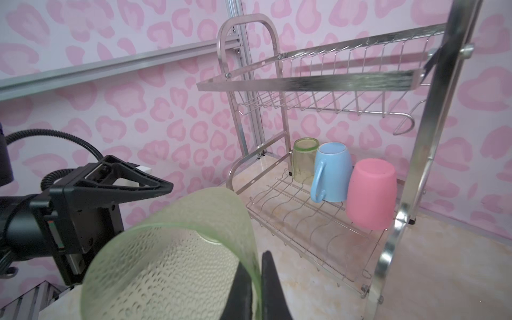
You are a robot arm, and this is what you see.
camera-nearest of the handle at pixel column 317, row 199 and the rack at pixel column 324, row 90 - The rack
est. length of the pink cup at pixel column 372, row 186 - 11.7 centimeters
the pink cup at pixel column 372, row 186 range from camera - 29.1 centimeters
